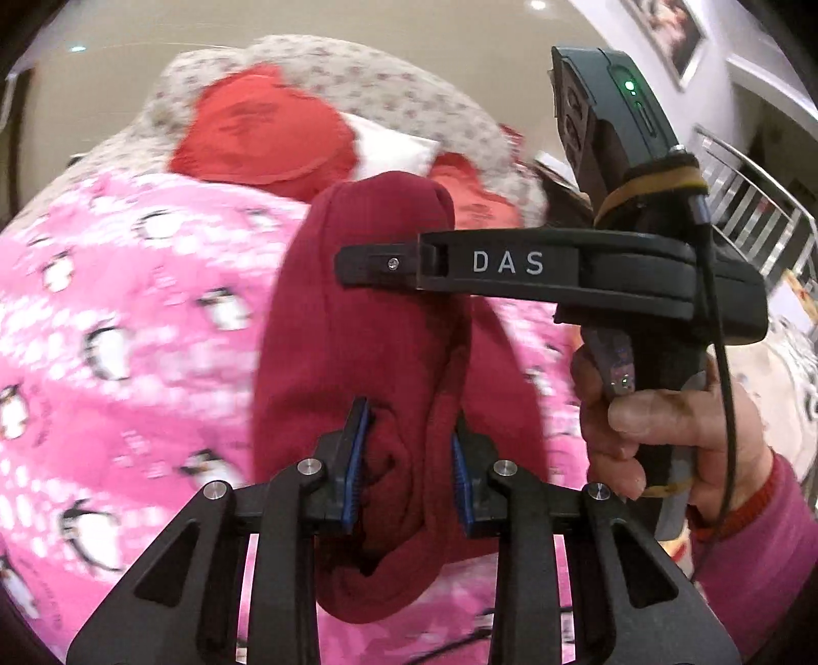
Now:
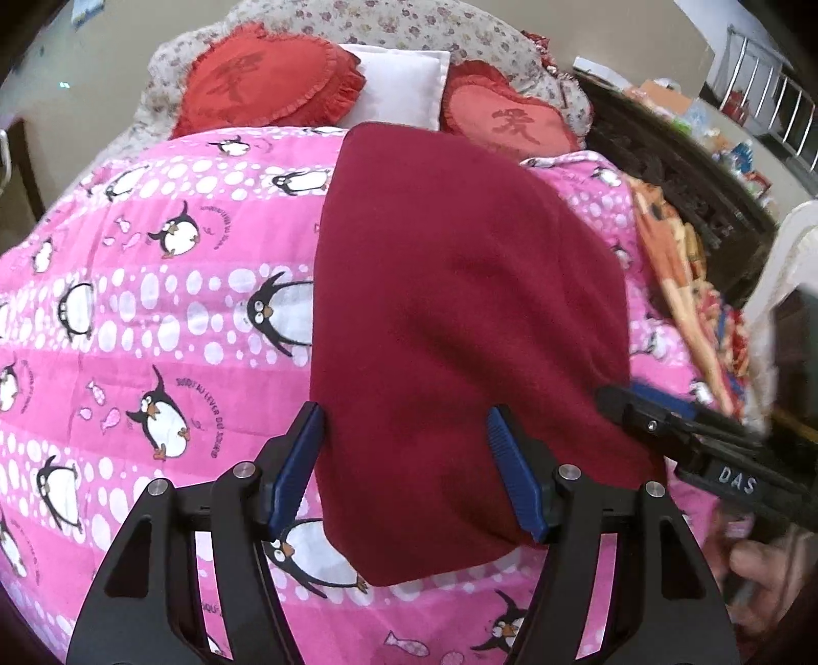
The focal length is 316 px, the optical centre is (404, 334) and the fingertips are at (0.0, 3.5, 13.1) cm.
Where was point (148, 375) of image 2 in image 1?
[200, 435]
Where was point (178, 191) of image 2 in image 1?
[219, 259]
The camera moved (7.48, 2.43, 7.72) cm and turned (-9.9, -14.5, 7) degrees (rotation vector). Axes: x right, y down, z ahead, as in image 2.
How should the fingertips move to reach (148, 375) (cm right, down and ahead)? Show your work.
Match in image 1: (200, 435)
Lens distortion: too large to triangulate
Depth by eye ≈ 15.3 cm
Right of the camera ≈ -16.6 cm
Down from the camera ≈ 2.6 cm
From the fingertips = (right, down, depth) - fingertips = (-16.6, 2.6, 15.3) - (0.0, 3.5, 13.1) = (-16.6, -0.9, 2.2) cm
If I closed now, would that point be between the fingertips? no
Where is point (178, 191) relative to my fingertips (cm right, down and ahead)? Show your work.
Match in image 1: (219, 259)
Lens distortion: too large to triangulate
Depth by eye ≈ 19.4 cm
Right of the camera ≈ -19.1 cm
Down from the camera ≈ -12.1 cm
From the fingertips = (right, down, depth) - fingertips = (-19.1, -12.1, 19.4) - (0.0, 3.5, 13.1) = (-19.1, -15.6, 6.3) cm
If I closed now, would that point be between the fingertips? no
